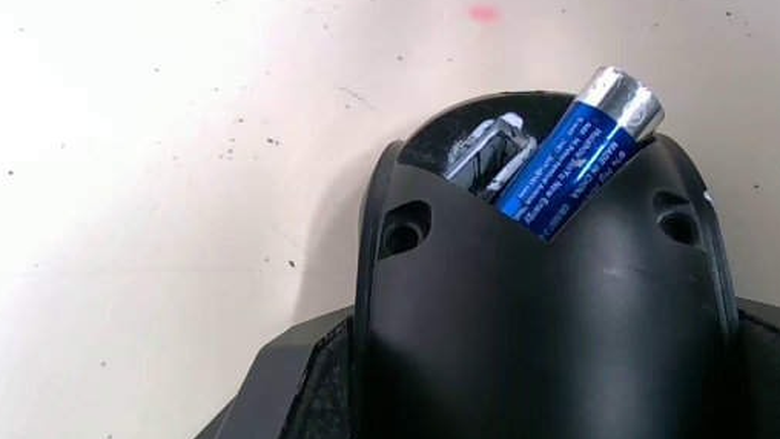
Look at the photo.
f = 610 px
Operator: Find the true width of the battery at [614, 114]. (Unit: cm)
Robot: 1.1 cm
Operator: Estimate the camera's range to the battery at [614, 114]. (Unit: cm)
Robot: 9.2 cm
